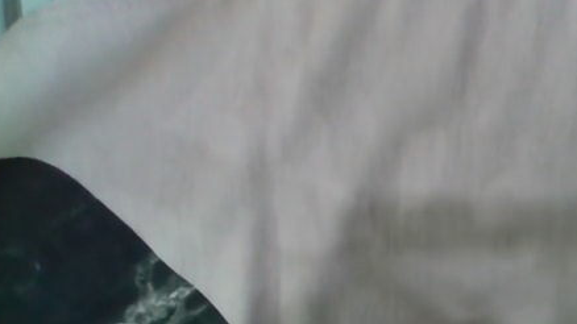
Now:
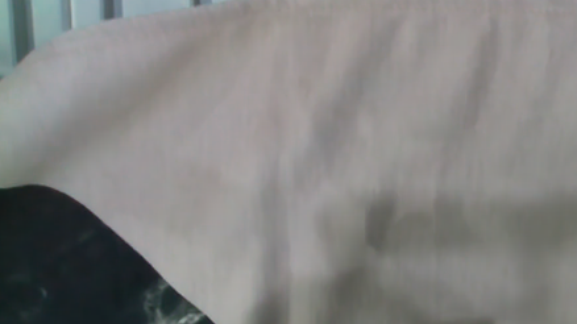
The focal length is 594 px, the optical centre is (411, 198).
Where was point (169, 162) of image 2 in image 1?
[157, 135]
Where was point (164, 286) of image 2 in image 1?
[154, 260]
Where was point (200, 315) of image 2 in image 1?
[191, 289]
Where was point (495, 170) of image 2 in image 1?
[484, 142]
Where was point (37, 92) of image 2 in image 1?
[22, 62]
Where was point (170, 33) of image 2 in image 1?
[153, 3]
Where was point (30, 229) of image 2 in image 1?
[23, 203]
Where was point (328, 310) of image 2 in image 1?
[318, 284]
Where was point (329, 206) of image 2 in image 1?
[318, 179]
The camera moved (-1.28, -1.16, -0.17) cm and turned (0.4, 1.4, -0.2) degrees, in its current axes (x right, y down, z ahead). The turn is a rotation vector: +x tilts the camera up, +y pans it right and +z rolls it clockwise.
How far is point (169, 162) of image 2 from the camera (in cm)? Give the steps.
Same point in image 1: (157, 135)
Lens distortion: small
Corrected for the turn = (157, 135) rotated by (-0.4, -1.4, 0.2) degrees = (140, 138)
Disparity in x = 140 - 169 = -29 px
Pixels from centre = 140 - 411 = -271 px
Depth = (focal length * move right - pixels from centre * move ahead) / disparity = (594 * (-1.28) - (-271) * (-0.17)) / (-29) = (-760.32 - 46.07) / (-29) = -806.39 / (-29) = 27.8 cm
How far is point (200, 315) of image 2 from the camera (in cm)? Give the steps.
Same point in image 1: (191, 289)
Lens distortion: small
Corrected for the turn = (191, 289) rotated by (-0.4, -1.4, 0.2) degrees = (174, 293)
Disparity in x = 174 - 200 = -26 px
Pixels from centre = 174 - 411 = -237 px
Depth = (focal length * move right - pixels from centre * move ahead) / disparity = (594 * (-1.28) - (-237) * (-0.17)) / (-26) = (-760.32 - 40.29) / (-26) = -800.61 / (-26) = 30.8 cm
